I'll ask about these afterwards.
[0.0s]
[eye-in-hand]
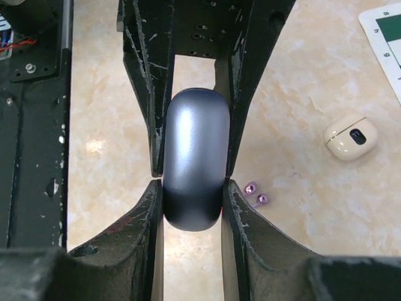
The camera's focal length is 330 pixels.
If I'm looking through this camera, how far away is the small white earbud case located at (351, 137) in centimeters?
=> 34.1 cm
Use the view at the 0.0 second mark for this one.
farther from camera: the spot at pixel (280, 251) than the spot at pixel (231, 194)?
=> no
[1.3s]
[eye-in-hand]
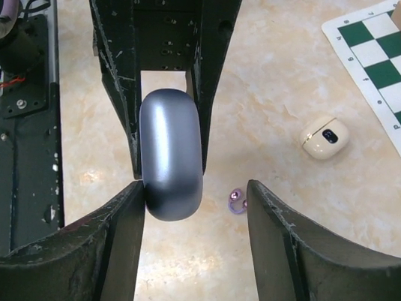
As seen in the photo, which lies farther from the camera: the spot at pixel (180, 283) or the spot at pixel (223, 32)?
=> the spot at pixel (180, 283)
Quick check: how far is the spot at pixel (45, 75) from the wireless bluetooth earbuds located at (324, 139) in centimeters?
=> 41.3 cm
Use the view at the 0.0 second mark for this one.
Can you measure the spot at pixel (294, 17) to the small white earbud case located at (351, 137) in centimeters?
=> 19.5 cm
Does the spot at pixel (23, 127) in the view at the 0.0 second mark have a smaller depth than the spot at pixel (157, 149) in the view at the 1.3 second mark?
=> no
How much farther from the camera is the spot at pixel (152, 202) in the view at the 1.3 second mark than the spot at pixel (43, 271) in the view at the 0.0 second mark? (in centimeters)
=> 12.1 cm
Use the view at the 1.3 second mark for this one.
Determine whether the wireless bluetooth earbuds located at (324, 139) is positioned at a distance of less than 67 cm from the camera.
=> yes
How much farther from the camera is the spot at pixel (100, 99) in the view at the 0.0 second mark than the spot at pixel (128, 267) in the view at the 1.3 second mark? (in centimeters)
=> 31.5 cm
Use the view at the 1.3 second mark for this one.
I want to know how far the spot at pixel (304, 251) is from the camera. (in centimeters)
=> 7.4 cm
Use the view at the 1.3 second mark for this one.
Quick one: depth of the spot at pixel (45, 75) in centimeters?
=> 49.7 cm
